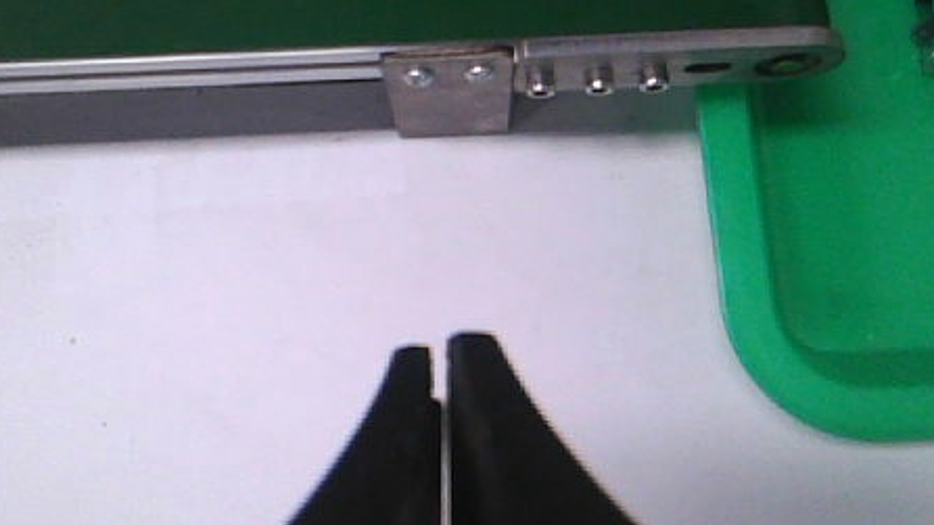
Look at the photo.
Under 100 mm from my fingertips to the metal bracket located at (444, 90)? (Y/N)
N
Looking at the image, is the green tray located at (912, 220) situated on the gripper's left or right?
I'm going with right.
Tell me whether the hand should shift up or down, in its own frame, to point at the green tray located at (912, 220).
It's down in the gripper's frame.
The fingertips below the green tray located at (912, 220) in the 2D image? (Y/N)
Y.
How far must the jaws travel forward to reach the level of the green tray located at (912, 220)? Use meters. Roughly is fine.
Around 0.18 m to go.
